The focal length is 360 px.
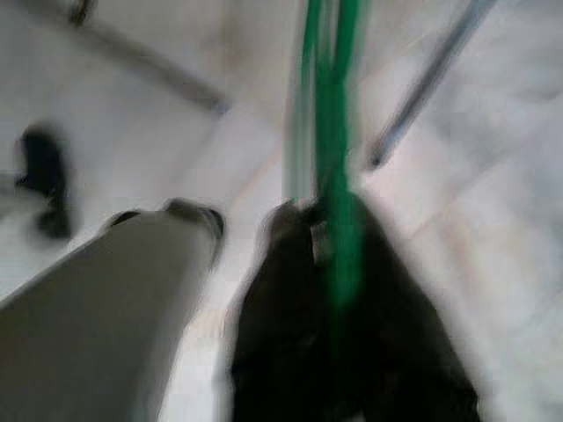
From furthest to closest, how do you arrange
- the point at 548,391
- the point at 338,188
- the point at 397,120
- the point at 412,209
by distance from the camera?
the point at 548,391 > the point at 412,209 > the point at 397,120 > the point at 338,188

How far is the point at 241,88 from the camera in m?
0.601

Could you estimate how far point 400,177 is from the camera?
63.6 centimetres

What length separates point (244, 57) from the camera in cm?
59.9

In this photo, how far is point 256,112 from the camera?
0.605 metres

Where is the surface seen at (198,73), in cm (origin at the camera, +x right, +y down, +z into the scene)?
(-13.6, -22.4, 59.5)

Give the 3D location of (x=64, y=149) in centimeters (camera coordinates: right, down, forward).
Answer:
(-35.5, -9.5, 58.9)

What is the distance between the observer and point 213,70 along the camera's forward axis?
0.597 m

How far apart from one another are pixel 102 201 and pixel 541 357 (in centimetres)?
93.2

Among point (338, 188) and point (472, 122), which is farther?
point (472, 122)

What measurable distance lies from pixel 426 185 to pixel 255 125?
12.73 inches

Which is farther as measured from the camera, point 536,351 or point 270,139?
point 536,351

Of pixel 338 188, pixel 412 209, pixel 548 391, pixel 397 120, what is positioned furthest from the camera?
pixel 548 391

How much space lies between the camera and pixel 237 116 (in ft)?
1.980

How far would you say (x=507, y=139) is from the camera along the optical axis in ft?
2.156

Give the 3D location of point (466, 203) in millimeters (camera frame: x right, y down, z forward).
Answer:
(346, -7, 657)

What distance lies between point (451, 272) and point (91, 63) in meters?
0.731

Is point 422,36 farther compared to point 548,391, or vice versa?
point 548,391

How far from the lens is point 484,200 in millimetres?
660

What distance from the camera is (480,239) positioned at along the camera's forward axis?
667 mm

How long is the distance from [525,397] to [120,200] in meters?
0.935

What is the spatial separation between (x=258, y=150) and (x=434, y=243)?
0.363 meters

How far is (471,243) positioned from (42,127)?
2.547 ft
